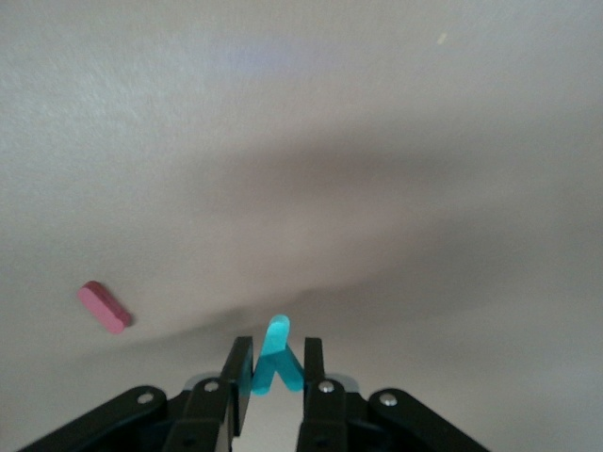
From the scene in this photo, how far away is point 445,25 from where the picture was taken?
0.160 m

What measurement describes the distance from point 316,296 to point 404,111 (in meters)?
0.100

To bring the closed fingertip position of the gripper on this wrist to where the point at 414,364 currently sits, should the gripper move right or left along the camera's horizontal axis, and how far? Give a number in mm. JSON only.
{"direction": "right", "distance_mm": 73}

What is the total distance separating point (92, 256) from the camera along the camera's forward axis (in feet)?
0.563

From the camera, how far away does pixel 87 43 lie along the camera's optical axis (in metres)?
0.150

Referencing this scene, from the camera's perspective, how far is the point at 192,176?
0.548ft

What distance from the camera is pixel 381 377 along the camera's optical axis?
204 millimetres

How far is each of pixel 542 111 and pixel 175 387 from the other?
23.2cm

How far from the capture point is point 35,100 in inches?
6.03

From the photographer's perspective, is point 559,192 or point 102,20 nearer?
point 102,20

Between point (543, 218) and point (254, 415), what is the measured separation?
18.8 centimetres

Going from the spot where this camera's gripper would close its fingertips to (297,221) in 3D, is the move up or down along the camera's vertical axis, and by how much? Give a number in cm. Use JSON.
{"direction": "up", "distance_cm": 6.3}

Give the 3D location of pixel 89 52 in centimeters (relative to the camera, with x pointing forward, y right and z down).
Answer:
(15.1, -9.0, -7.3)

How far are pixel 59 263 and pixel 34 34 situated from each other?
99 mm

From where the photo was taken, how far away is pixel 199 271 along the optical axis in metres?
0.178

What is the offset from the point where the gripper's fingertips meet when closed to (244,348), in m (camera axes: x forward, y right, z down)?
(-0.017, -0.013, -0.011)

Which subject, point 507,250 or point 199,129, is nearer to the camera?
point 199,129

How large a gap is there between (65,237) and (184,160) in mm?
67

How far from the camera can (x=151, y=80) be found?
155 millimetres

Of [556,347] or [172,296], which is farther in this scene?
[556,347]

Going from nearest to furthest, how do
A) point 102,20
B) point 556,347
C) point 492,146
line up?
point 102,20
point 492,146
point 556,347

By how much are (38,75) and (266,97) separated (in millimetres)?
95

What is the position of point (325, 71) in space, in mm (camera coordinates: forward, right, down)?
(161, 10, -69)

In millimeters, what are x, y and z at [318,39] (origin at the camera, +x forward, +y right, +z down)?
(157, 7, -82)

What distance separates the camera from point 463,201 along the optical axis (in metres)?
0.182

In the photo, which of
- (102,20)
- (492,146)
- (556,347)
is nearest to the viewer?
(102,20)

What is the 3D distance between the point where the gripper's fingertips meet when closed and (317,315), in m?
0.035
